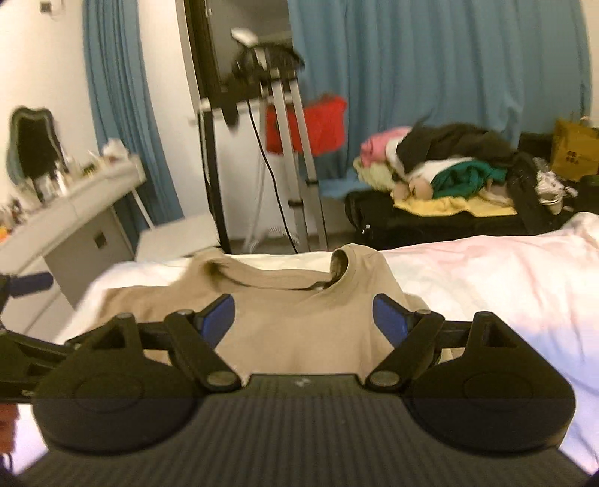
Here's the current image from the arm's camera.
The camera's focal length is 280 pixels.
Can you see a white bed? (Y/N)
Y
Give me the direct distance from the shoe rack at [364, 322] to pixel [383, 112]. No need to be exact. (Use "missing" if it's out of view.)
missing
